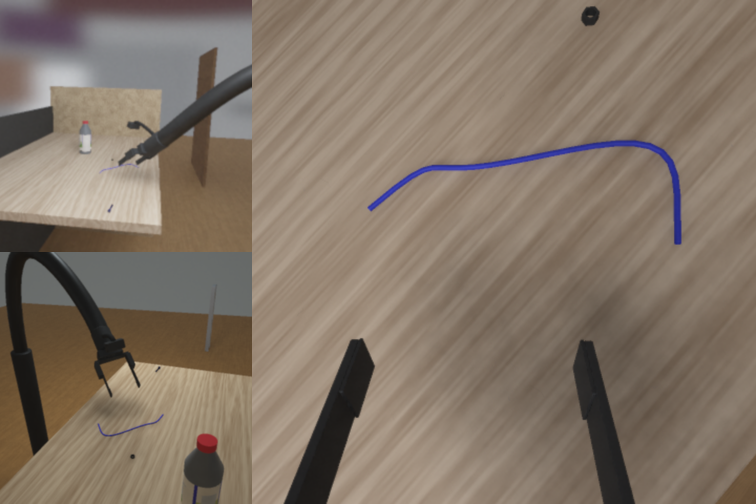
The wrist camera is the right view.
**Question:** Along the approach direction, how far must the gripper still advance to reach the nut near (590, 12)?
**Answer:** About 18.8 centimeters, forward only.

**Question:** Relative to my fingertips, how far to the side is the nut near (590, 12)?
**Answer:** Roughly 6.9 centimeters right for the nut near (590, 12).

